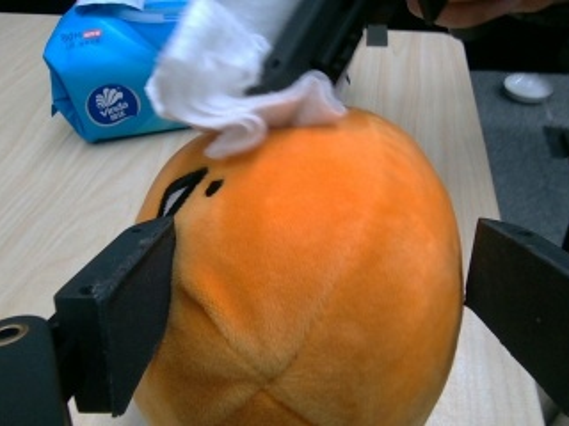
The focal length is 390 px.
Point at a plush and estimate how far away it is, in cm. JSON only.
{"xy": [310, 341], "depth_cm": 7.3}
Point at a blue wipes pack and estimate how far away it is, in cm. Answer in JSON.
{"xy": [111, 36], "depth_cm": 25.3}
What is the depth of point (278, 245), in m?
0.077
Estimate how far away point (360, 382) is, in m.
0.075
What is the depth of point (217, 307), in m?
0.077
